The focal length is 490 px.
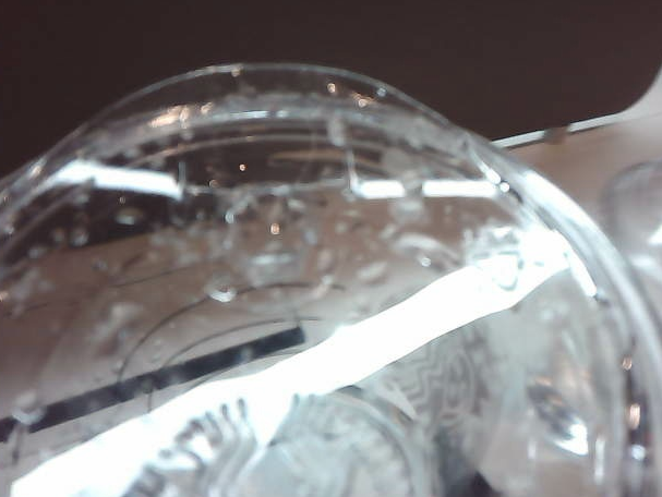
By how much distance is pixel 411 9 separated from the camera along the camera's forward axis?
332 mm

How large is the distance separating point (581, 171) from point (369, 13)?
268 millimetres

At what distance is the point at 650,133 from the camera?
1.699ft

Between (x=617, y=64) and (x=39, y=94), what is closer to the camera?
(x=39, y=94)

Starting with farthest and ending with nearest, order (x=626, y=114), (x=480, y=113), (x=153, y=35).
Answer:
(x=626, y=114)
(x=480, y=113)
(x=153, y=35)

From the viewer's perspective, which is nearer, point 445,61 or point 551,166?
point 445,61

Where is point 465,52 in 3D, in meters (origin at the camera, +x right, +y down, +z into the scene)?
(0.101, -0.148, 0.374)

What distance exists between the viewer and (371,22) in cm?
32.9

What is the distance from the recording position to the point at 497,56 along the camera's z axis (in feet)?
1.274

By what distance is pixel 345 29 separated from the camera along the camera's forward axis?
1.066 feet

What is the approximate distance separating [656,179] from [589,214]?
0.337 ft

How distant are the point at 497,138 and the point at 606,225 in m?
0.123

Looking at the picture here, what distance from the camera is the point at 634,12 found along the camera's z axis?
0.407 m

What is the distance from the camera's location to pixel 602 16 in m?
0.398

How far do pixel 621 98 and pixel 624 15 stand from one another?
0.325 ft

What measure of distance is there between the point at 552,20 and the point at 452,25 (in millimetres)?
92

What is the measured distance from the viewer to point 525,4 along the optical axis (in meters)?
0.363

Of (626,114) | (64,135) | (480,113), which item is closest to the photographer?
(64,135)

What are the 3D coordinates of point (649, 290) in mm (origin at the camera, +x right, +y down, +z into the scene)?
(233, 31, 358)

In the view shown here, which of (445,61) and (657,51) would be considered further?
(657,51)

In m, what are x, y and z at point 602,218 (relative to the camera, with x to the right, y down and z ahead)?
(0.229, -0.025, 0.414)

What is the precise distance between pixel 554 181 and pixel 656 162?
0.117 metres

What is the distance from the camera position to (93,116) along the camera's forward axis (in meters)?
0.306
